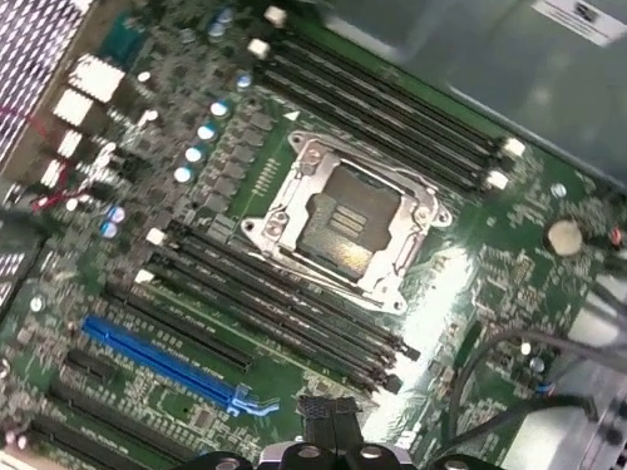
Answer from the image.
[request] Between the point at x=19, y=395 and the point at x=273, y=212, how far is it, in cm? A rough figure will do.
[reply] About 17 cm.
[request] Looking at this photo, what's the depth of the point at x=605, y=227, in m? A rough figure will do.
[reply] About 0.29 m.
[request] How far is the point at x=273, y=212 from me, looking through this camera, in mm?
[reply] About 275 mm.
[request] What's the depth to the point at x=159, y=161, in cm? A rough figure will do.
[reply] About 28 cm.
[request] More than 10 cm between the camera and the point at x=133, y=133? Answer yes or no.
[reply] Yes.
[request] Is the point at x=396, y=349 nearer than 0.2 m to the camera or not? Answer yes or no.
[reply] No.
